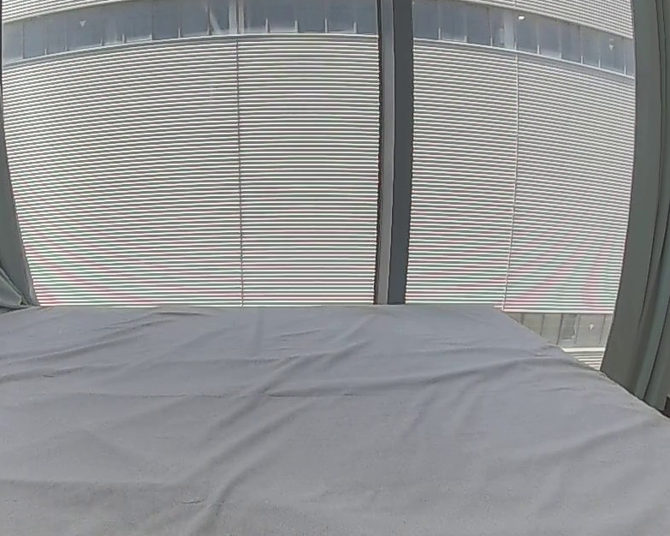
What distance is there between the surface at (156, 409) and the surface at (143, 245)?

about 3 ft

How far are the surface at (429, 211) and the surface at (505, 353) from each other?

about 2 ft

distance from the surface at (517, 285) to the surface at (643, 477)?

about 4 ft

What distance separates the surface at (143, 245) from the camera?

about 5 ft

Check the photo: how much farther is the surface at (517, 285) than the surface at (156, 409)?

about 3 ft

